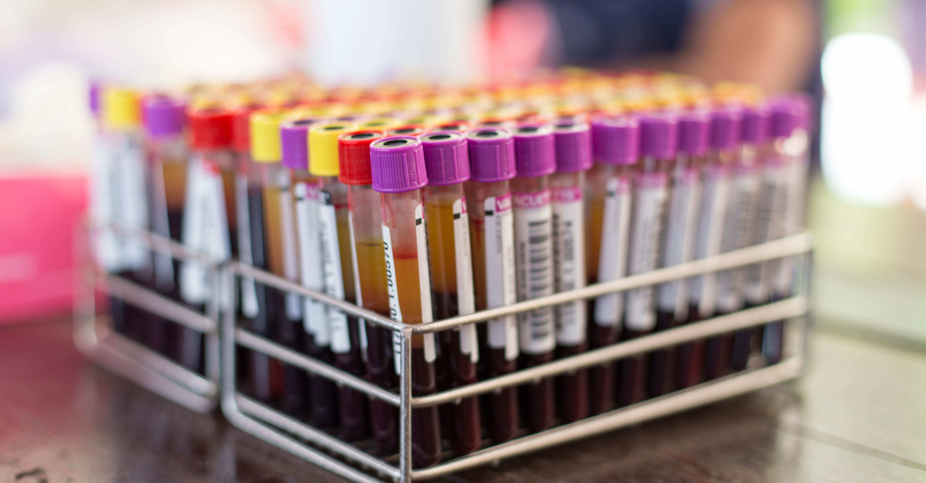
Kindly provide the distance between the metal wire rack located at (x=567, y=432) and the white tube label located at (x=501, y=274).
[A] 121 millimetres
[B] 64 millimetres
[C] 33 millimetres
[D] 18 millimetres
-> [B]
What depth does the camera see the metal wire rack located at (x=567, y=432) at?
[A] 232 millimetres
[B] 478 millimetres
[C] 333 millimetres
[D] 161 millimetres
-> [C]
Quick one: depth of the white tube label located at (x=501, y=274)?
[A] 151 millimetres
[B] 447 millimetres
[C] 311 millimetres
[D] 217 millimetres
-> [C]
Tell me how far it is between the purple tube cap located at (x=397, y=164) and the blood collection tube located at (x=408, y=272).
[A] 5 millimetres
[B] 34 millimetres
[C] 18 millimetres
[D] 9 millimetres
-> [B]
Is the spot at (x=730, y=133) farther from the camera than the purple tube cap located at (x=397, y=164), or is it the other way around?
[A] the purple tube cap located at (x=397, y=164)
[B] the spot at (x=730, y=133)
-> [B]
Let me know the depth of the blood collection tube located at (x=408, y=272).
[A] 139 millimetres
[B] 298 millimetres
-> [B]
What depth would a depth sensor at the camera report for the spot at (x=146, y=330)?
[A] 694 millimetres
[B] 419 millimetres
[C] 253 millimetres
-> [B]
